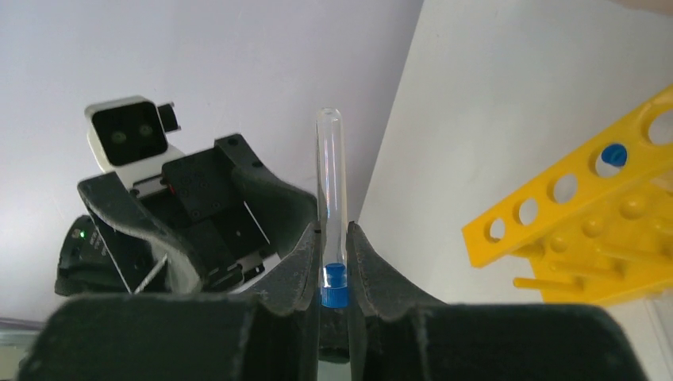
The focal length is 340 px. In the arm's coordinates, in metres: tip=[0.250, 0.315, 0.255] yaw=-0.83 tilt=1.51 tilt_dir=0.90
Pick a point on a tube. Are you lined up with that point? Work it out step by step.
Tube: at (332, 216)
Where the gripper would land if lowered straight down: (663, 281)
Gap right in the image ~ 0.012 m (measured in the arm's xy plane; from this camera angle, the point appears left of the landing spot)
Gap up in the image ~ 0.000 m
Image right, in the arm's axes = (cos(yaw), sin(yaw)) = (cos(-0.83), sin(-0.83)) = (0.675, -0.738)
Image up, in the arm's axes = (-sin(yaw), cos(yaw)) = (0.738, 0.675)
Move = gap right * image right + gap up * image up = 0.012 * (0.675, -0.738) + 0.000 * (0.738, 0.675) = (0.008, -0.009) m
Goal = tip + move = (0.250, 0.315) + (0.008, -0.009) = (0.258, 0.306) m
Distance to move = sqrt(0.008**2 + (-0.009)**2) = 0.012 m
Lined up (within 0.02 m)? 0.012 < 0.02, so yes
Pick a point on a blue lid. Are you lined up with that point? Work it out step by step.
Blue lid: at (613, 155)
Where the gripper would land if lowered straight down: (663, 281)
Gap right in the image ~ 0.038 m (measured in the arm's xy plane; from this camera angle, the point appears left of the landing spot)
Gap up in the image ~ 0.058 m
Image right, in the arm's axes = (cos(yaw), sin(yaw)) = (cos(-0.83), sin(-0.83)) = (0.675, -0.738)
Image up, in the arm's axes = (-sin(yaw), cos(yaw)) = (0.738, 0.675)
Move = gap right * image right + gap up * image up = 0.038 * (0.675, -0.738) + 0.058 * (0.738, 0.675) = (0.068, 0.011) m
Goal = tip + move = (0.250, 0.315) + (0.068, 0.011) = (0.318, 0.326) m
Distance to move = sqrt(0.068**2 + 0.011**2) = 0.069 m
Lined up (within 0.02 m)? 0.069 >= 0.02, so no
